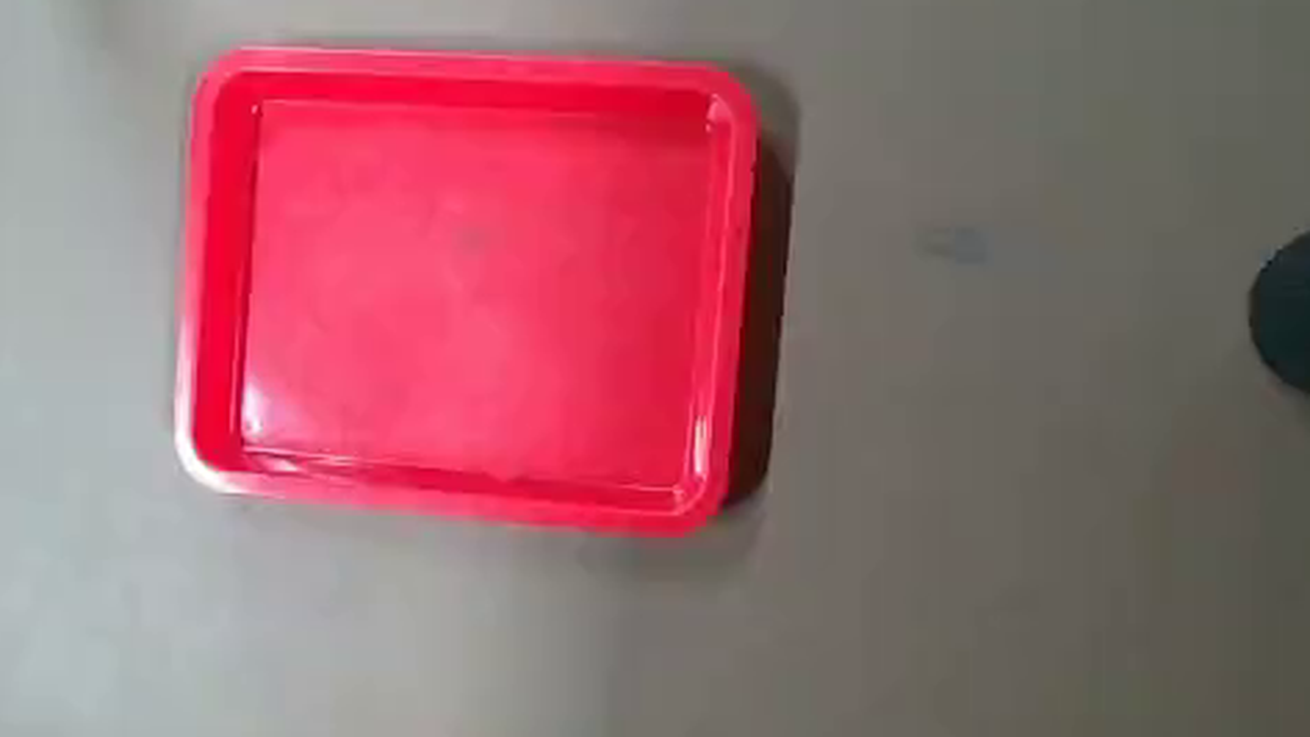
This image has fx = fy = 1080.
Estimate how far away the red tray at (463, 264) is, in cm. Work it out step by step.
True span ~ 32.9 cm
Edge pixels: (186, 266), (741, 303)
Apparent span = sqrt((741 - 186)**2 + (303 - 266)**2) = 556 px
Distance from the camera = focal length * true span / apparent span = 1080 * 32.9 / 556 = 63.9 cm
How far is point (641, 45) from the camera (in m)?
0.628
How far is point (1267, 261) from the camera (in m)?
0.587
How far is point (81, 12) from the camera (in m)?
0.673
